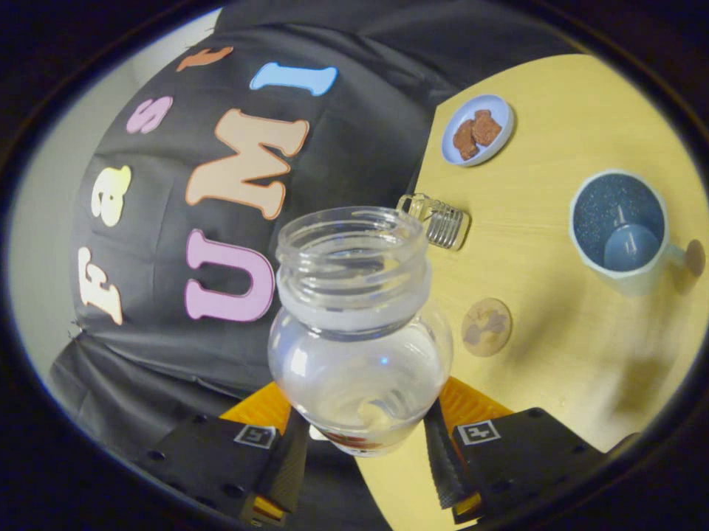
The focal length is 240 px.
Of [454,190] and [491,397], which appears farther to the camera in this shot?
[454,190]

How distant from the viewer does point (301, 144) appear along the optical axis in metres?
0.588

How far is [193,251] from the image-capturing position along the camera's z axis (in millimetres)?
591

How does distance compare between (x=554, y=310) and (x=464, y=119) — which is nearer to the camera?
(x=554, y=310)

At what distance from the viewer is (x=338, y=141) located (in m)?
0.604

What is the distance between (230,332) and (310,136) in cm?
70.5

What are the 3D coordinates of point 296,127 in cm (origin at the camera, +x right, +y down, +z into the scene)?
(-17.2, -45.4, 57.2)

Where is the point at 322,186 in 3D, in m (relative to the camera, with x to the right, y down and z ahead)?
(-0.090, -0.248, 0.625)

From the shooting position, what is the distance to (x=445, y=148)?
0.435 meters

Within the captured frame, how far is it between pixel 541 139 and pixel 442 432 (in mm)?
415

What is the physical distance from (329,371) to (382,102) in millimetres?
813

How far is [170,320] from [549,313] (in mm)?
934

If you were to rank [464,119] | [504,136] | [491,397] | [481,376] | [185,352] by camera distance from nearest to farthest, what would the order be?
[491,397] < [481,376] < [504,136] < [464,119] < [185,352]

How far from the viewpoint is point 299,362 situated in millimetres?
75

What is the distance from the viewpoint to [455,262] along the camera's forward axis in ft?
1.268

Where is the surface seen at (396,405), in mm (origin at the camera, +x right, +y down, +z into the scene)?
(14, 57, 71)

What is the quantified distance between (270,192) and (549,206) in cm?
62.0

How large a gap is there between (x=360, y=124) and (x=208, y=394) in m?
1.101

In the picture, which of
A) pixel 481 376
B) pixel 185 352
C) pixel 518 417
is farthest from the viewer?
pixel 185 352

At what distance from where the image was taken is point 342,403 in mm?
70

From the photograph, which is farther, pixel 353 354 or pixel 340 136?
pixel 340 136

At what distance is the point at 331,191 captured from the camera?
2.076ft

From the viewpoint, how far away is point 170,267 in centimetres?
58.3
